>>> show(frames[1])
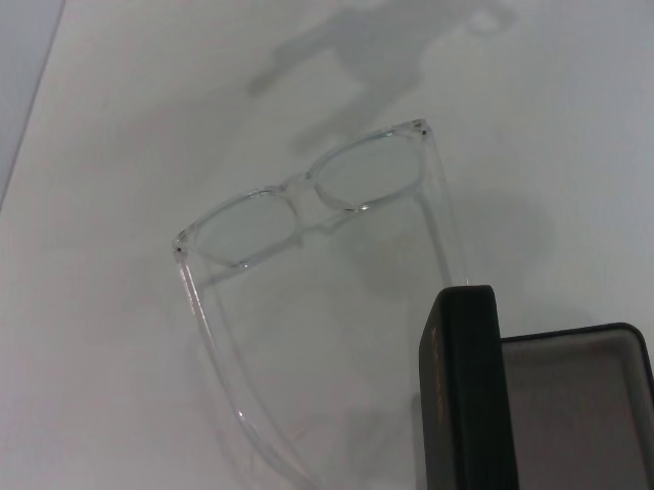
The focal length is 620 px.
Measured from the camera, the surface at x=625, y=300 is 12.4 in away.
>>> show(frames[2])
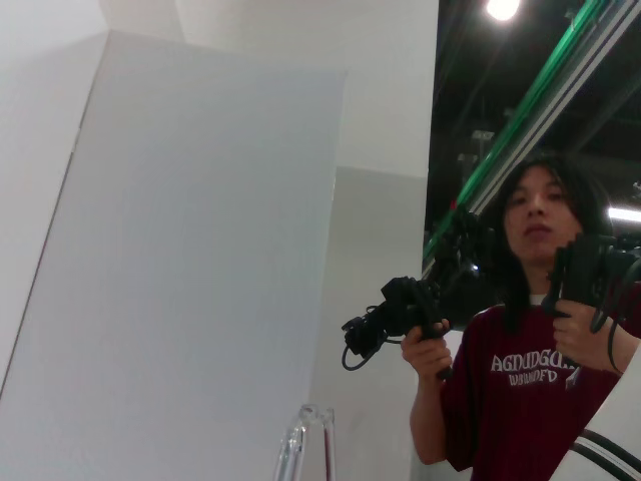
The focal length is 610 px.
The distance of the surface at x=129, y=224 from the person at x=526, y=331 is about 27.3 in.
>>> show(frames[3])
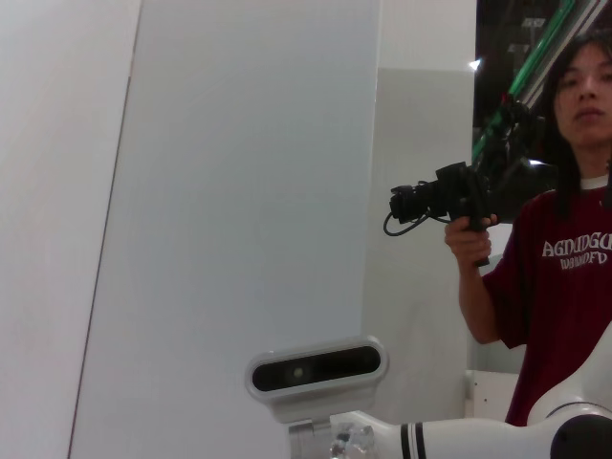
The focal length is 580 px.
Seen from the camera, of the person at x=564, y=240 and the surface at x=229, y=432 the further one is the person at x=564, y=240.
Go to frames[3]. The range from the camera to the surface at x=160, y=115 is 35.8 in.
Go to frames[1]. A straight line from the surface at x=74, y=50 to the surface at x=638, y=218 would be 18.3 in long.
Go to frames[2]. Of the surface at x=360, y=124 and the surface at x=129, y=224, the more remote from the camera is the surface at x=360, y=124.
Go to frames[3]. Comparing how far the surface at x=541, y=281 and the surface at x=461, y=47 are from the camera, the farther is the surface at x=461, y=47.
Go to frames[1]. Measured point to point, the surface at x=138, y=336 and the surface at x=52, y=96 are 9.9 in apart.
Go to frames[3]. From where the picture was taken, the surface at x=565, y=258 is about 40.5 in away.
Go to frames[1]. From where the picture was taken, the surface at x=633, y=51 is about 13.8 in away.
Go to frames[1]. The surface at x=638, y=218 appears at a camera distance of 13.0 in.
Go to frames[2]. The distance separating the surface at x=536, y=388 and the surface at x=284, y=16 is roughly 70.4 in.
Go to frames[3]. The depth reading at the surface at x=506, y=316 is 44.6 in.
